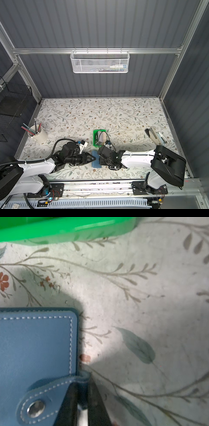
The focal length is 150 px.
lateral correction for the green tray at (40, 233)	Left by 1.6cm
lens-to-green tray at (40, 233) distance	5.8cm
required vertical end effector shift to the green tray at (40, 233), wrist frame	Up by 8.6cm
